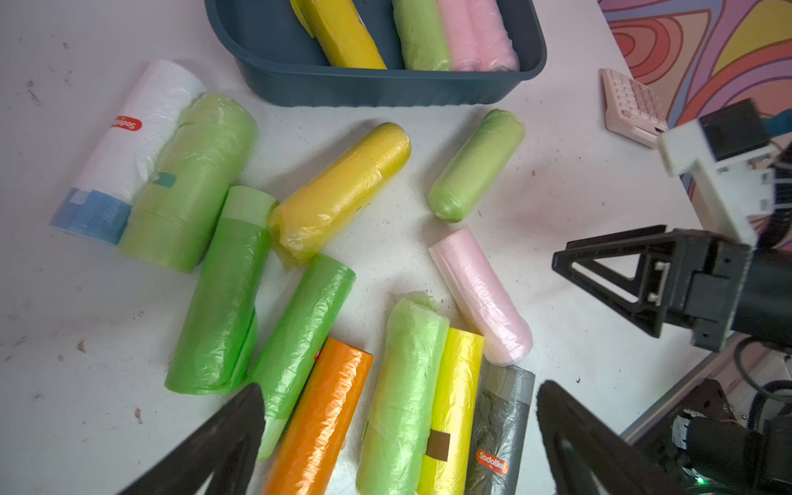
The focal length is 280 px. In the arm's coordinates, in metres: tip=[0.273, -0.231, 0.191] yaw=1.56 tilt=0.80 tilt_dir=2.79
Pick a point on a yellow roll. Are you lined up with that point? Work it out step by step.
Yellow roll: at (306, 220)
Spot straight below the gripper: (341, 357)
Offset right in the picture: about -0.035 m
Offset up in the picture: about 0.101 m
Picture right, in the arm's axes = (cos(yaw), sin(yaw)) = (cos(1.56), sin(1.56)) = (0.011, 1.000)
Picture up, in the arm's axes = (-sin(yaw), cos(yaw)) = (-1.000, 0.011)
Move = offset right * picture right + offset up * picture up = -0.035 * (0.011, 1.000) + 0.101 * (-1.000, 0.011) = (-0.101, -0.034) m
Target = tip + move = (0.273, -0.231) + (-0.101, -0.034) = (0.172, -0.265) m
Distance to move = sqrt((-0.101)^2 + (-0.034)^2) = 0.107 m
Lined up (within 0.02 m)? 0.107 >= 0.02, so no
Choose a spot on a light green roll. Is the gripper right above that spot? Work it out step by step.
Light green roll: at (479, 160)
Spot straight below the gripper: (341, 357)
Offset right in the picture: about 0.137 m
Offset up in the picture: about 0.184 m
Picture right, in the arm's axes = (cos(yaw), sin(yaw)) = (cos(1.56), sin(1.56)) = (0.011, 1.000)
Picture up, in the arm's axes = (-sin(yaw), cos(yaw)) = (-1.000, 0.011)
Move = offset right * picture right + offset up * picture up = 0.137 * (0.011, 1.000) + 0.184 * (-1.000, 0.011) = (-0.182, 0.139) m
Target = tip + move = (0.273, -0.231) + (-0.182, 0.139) = (0.091, -0.092) m
Distance to move = sqrt((-0.182)^2 + 0.139^2) = 0.229 m
Lined up (within 0.02 m)? 0.229 >= 0.02, so no
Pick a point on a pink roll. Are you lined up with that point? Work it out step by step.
Pink roll: at (479, 294)
Spot straight below the gripper: (341, 357)
Offset right in the picture: about 0.129 m
Offset up in the picture: about 0.050 m
Picture right, in the arm's axes = (cos(yaw), sin(yaw)) = (cos(1.56), sin(1.56)) = (0.011, 1.000)
Picture up, in the arm's axes = (-sin(yaw), cos(yaw)) = (-1.000, 0.011)
Move = offset right * picture right + offset up * picture up = 0.129 * (0.011, 1.000) + 0.050 * (-1.000, 0.011) = (-0.049, 0.130) m
Target = tip + move = (0.273, -0.231) + (-0.049, 0.130) = (0.224, -0.101) m
Distance to move = sqrt((-0.049)^2 + 0.130^2) = 0.139 m
Lined up (within 0.02 m)? 0.139 >= 0.02, so no
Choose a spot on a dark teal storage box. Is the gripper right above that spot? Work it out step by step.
Dark teal storage box: at (281, 54)
Spot straight below the gripper: (341, 357)
Offset right in the picture: about -0.075 m
Offset up in the picture: about 0.288 m
Picture right, in the arm's axes = (cos(yaw), sin(yaw)) = (cos(1.56), sin(1.56)) = (0.011, 1.000)
Picture up, in the arm's axes = (-sin(yaw), cos(yaw)) = (-1.000, 0.011)
Move = offset right * picture right + offset up * picture up = -0.075 * (0.011, 1.000) + 0.288 * (-1.000, 0.011) = (-0.289, -0.072) m
Target = tip + move = (0.273, -0.231) + (-0.289, -0.072) = (-0.016, -0.303) m
Distance to move = sqrt((-0.289)^2 + (-0.072)^2) = 0.298 m
Lined up (within 0.02 m)? 0.298 >= 0.02, so no
